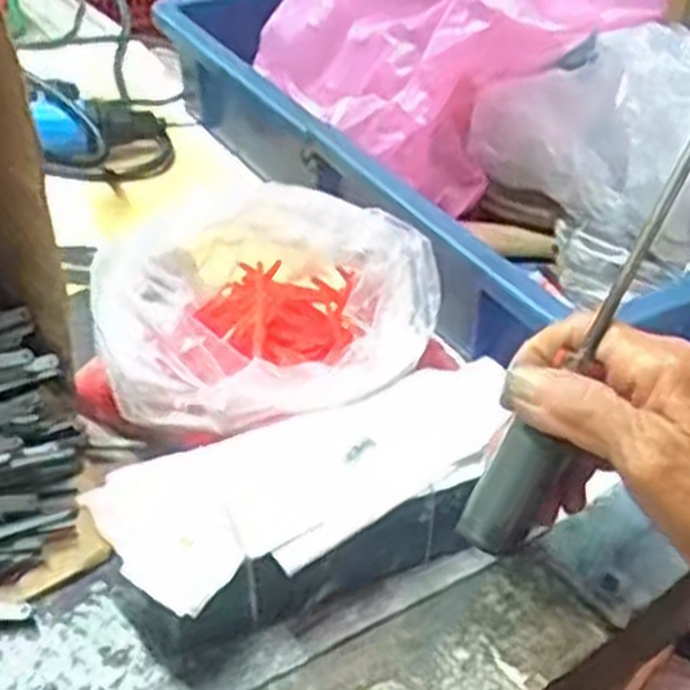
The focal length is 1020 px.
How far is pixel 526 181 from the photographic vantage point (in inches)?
23.70

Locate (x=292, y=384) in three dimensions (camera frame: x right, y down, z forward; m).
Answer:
(-0.022, 0.016, 0.418)

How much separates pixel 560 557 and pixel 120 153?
420 millimetres

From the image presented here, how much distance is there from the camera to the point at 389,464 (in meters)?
0.40

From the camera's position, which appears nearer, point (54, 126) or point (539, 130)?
point (539, 130)

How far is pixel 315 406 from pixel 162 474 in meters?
0.07

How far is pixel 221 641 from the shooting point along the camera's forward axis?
382 millimetres

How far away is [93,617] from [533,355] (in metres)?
0.19

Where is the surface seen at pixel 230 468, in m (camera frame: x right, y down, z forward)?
(-0.044, 0.047, 0.390)

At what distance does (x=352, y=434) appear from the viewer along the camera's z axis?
1.349 ft

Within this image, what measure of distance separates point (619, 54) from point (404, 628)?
0.30m

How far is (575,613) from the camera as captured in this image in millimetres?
404

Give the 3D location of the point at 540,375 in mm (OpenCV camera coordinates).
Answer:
(68, 11, 350)

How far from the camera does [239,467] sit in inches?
15.40

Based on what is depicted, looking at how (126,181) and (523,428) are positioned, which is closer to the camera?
(523,428)

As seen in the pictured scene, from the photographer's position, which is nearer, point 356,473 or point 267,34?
point 356,473

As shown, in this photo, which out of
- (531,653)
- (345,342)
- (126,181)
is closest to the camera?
(531,653)

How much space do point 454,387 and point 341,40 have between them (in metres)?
0.26

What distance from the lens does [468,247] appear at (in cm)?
47.4

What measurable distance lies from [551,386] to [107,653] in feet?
0.62

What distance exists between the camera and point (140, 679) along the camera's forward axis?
369 mm

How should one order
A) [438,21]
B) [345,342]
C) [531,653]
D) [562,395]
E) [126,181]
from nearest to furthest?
[562,395] → [531,653] → [345,342] → [438,21] → [126,181]

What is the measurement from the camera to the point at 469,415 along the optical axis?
16.71 inches
